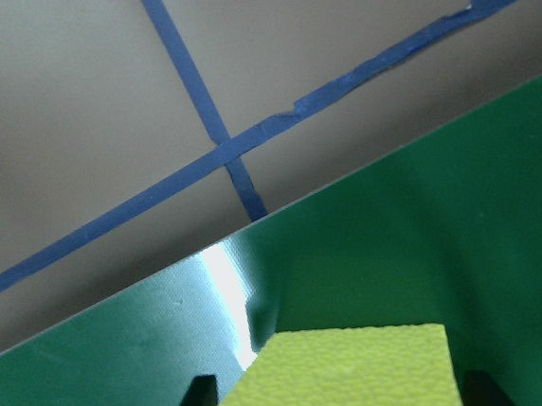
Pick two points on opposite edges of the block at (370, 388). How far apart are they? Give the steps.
Physical size ~ 6.1 cm
Opposite edges: (234, 388), (458, 388)
Size in the image = 458 - 234 = 224 px
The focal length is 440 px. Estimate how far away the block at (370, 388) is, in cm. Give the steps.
Distance = focal length * physical size / size in the image = 440 * 6.1 / 224 = 12.0 cm
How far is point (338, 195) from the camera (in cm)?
15.0
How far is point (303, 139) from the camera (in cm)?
21.9
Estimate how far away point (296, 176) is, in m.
0.223
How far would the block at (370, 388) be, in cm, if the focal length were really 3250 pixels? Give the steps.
Distance = focal length * physical size / size in the image = 3250 * 6.1 / 224 = 88.5 cm
